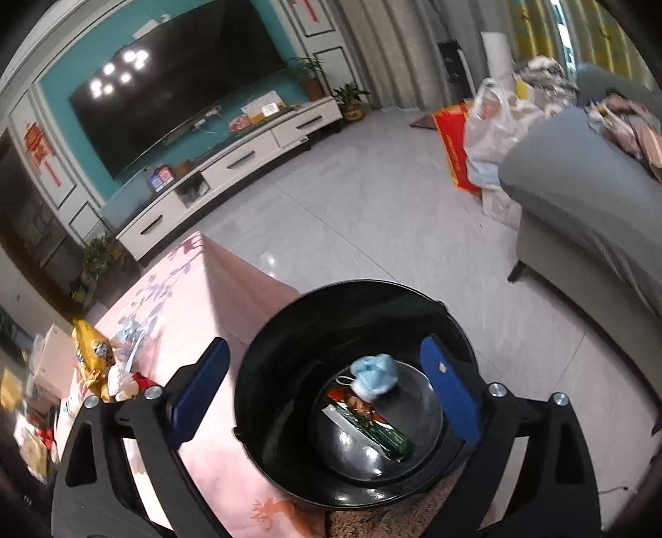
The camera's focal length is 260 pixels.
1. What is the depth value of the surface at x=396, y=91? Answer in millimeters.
1885
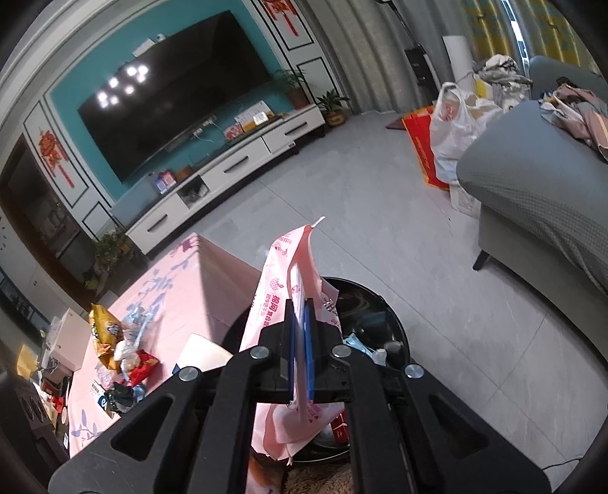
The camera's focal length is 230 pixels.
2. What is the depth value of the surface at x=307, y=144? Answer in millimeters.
2066
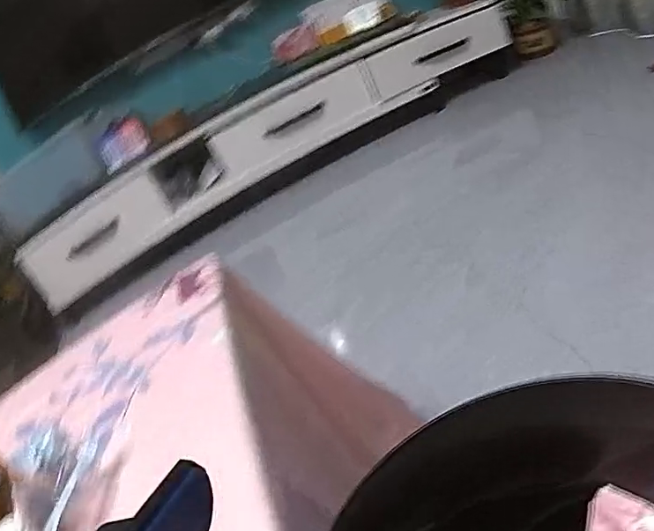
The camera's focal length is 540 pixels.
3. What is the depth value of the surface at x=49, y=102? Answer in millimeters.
1872
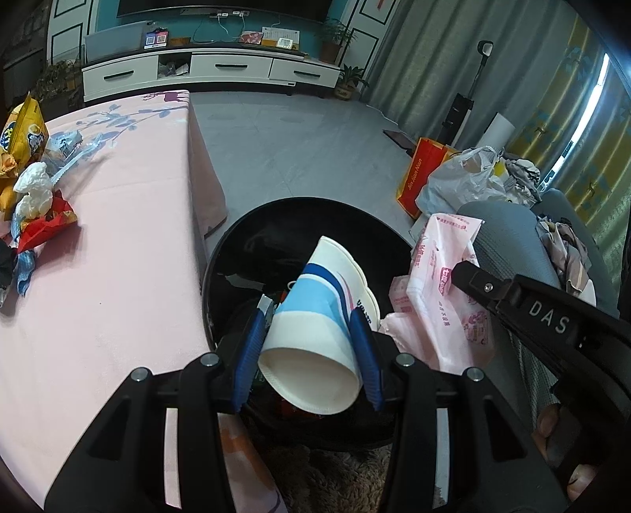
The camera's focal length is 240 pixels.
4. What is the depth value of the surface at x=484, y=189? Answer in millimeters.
628
